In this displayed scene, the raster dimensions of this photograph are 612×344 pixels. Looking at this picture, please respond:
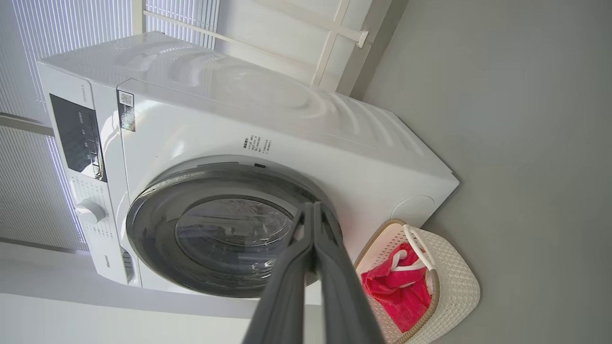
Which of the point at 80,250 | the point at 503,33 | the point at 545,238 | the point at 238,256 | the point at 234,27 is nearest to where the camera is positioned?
the point at 545,238

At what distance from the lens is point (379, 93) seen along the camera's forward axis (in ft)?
3.413

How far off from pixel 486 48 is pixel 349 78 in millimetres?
683

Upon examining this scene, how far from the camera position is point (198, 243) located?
603mm

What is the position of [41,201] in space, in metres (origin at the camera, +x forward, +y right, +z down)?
(1.489, -1.755, 0.204)

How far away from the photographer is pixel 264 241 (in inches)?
25.25

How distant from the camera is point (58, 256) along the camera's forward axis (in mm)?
1667

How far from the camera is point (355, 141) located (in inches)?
19.94

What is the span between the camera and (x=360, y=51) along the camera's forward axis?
111.5 cm

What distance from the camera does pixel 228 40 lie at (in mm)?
1100

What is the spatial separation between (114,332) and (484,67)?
2.265m

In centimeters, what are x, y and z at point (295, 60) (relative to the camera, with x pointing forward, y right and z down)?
(118.8, -4.7, -55.9)

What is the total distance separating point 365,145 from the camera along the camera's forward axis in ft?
1.663

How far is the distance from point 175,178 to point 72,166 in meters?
0.238

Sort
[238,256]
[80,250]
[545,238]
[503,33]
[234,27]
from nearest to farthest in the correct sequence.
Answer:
1. [545,238]
2. [503,33]
3. [238,256]
4. [234,27]
5. [80,250]

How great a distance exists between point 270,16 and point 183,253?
3.482 feet

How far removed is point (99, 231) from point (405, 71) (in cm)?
104.9

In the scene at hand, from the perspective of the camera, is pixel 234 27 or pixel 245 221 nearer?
pixel 245 221

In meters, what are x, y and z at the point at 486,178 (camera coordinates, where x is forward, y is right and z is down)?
(0.473, 0.372, 0.016)

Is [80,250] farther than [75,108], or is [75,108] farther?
[80,250]

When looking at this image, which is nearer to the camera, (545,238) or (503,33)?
(545,238)

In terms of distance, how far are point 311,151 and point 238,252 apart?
40.8cm

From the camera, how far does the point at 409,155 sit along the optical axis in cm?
54.3
